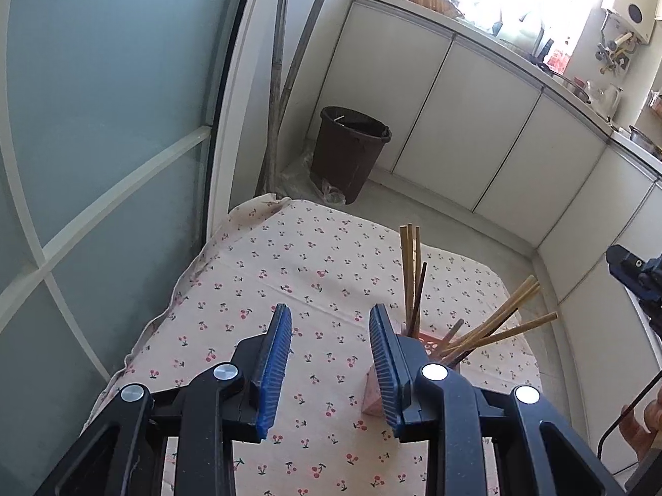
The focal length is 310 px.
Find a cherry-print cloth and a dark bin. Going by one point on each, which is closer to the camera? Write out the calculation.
Cherry-print cloth: at (333, 490), depth ≈ 24.8 cm
Dark bin: at (350, 141), depth ≈ 97.0 cm
Compare the depths: 24.8 < 97.0
Answer: cherry-print cloth
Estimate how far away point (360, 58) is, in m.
1.051
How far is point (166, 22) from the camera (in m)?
0.186
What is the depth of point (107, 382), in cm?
25.4
